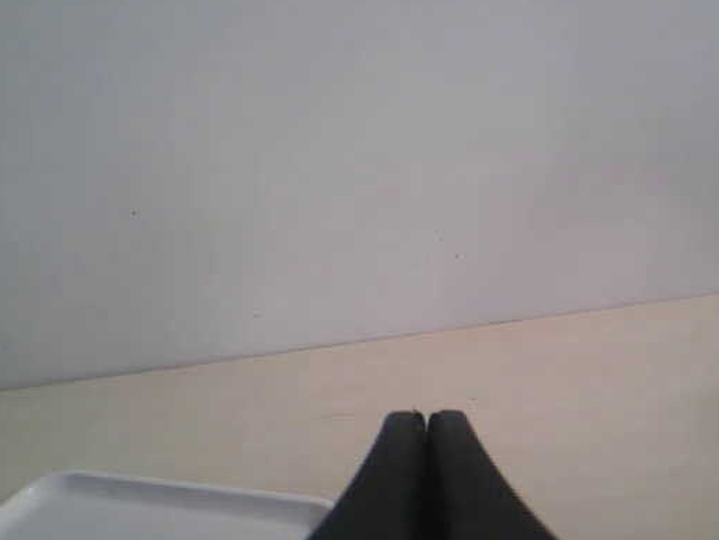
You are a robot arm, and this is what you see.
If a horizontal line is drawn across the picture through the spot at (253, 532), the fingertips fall above it.
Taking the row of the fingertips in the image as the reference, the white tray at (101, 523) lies below it.
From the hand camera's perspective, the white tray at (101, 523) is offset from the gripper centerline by 25.2 centimeters down.
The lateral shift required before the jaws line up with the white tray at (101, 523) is 21.5 centimeters to the left.
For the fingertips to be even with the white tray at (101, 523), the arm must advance 28.6 centimeters.
